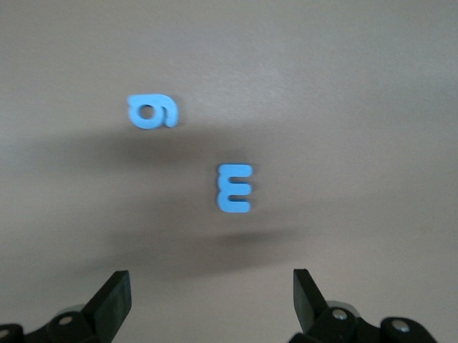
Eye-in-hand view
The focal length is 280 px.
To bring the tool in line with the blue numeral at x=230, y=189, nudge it right.
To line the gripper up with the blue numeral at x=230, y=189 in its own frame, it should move 1.1 centimeters right and 4.1 centimeters up.
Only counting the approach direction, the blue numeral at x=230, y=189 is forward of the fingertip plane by 5.3 centimeters.
